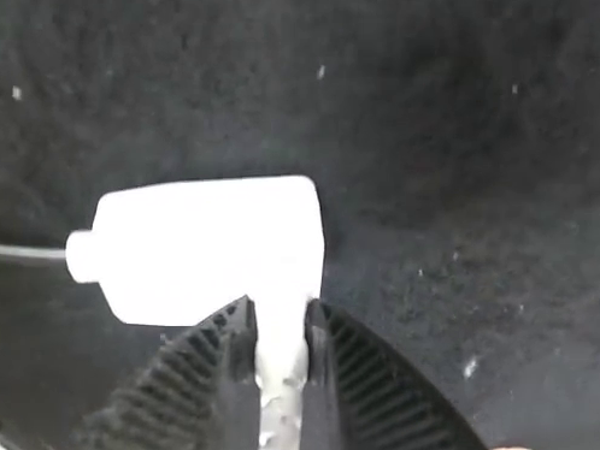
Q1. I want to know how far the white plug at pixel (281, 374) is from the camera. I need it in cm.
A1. Approx. 12.0 centimetres

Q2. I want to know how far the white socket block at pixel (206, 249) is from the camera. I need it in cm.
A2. Approx. 12.3 centimetres

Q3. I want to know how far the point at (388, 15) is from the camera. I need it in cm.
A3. Approx. 9.9 centimetres

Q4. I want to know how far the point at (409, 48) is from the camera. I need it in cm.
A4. Approx. 10.3 centimetres

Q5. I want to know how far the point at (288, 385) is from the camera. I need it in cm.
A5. Approx. 11.9 centimetres

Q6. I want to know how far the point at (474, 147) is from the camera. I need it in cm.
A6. Approx. 11.9 centimetres

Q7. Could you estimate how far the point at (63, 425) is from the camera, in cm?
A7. Approx. 19.6 centimetres

